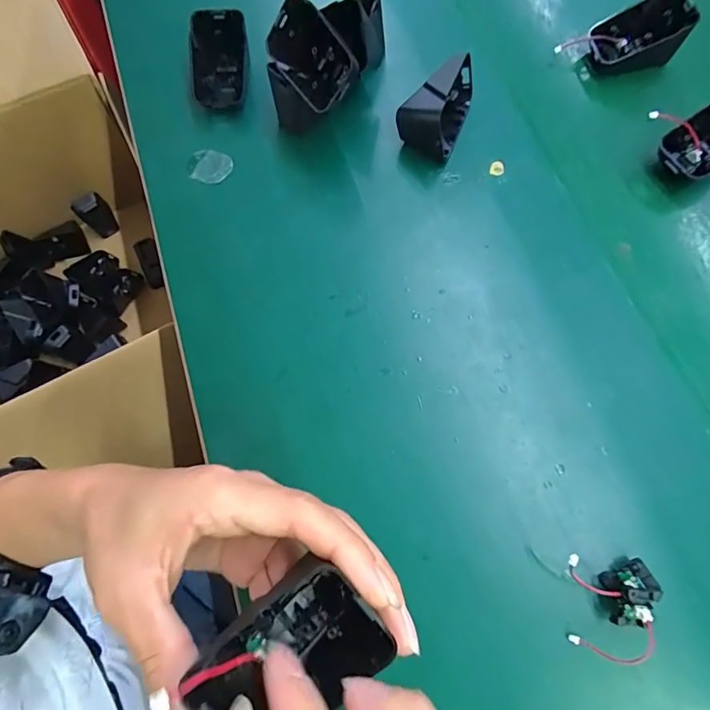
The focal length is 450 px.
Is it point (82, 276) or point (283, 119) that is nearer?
point (283, 119)

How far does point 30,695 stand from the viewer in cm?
27.6

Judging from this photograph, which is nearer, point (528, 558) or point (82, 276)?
point (528, 558)

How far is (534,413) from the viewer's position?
284 mm

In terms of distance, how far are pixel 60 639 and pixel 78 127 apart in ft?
1.903

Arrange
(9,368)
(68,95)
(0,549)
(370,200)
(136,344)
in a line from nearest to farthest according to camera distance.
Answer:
1. (0,549)
2. (370,200)
3. (136,344)
4. (68,95)
5. (9,368)

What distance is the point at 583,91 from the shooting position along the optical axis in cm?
38.4

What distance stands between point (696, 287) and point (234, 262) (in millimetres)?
331

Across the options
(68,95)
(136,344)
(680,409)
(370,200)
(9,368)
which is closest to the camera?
(680,409)

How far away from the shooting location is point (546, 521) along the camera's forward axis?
265 mm

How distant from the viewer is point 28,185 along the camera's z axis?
2.043ft

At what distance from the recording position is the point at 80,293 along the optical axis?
0.648m

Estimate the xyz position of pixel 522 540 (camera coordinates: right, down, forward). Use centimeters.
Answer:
(9.6, 10.7, 26.1)

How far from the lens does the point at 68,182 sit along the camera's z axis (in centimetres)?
64.0

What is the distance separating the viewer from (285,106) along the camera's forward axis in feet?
1.141

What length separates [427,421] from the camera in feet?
0.949

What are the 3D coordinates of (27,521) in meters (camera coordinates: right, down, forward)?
(-0.176, 0.089, 0.244)

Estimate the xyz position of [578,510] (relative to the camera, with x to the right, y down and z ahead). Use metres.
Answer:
(0.132, 0.091, 0.267)

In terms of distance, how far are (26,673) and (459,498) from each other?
29.2 cm

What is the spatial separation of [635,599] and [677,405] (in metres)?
0.122

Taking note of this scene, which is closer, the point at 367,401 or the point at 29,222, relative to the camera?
the point at 367,401

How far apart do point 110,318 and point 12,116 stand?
26.0 cm

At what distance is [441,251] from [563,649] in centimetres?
25.0
